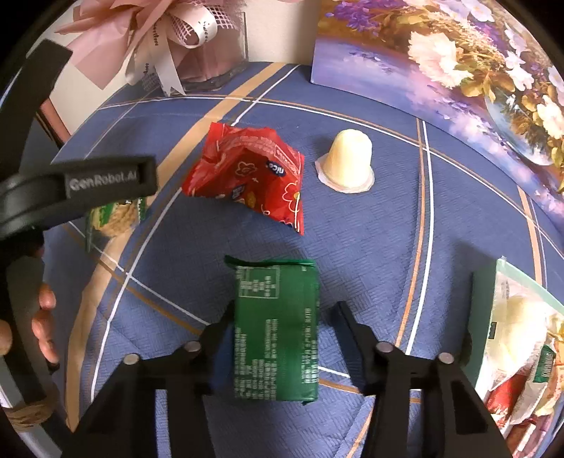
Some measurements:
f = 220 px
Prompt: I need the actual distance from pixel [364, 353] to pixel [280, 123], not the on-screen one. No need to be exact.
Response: 204 mm.

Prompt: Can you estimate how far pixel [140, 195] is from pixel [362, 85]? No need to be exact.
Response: 272 mm.

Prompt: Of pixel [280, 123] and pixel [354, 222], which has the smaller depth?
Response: Pixel [354, 222].

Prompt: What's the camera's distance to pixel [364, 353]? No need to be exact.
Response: 73 mm.

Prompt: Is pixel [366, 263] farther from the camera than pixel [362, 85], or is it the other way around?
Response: Pixel [362, 85].

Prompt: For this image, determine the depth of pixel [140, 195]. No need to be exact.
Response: 91 mm.

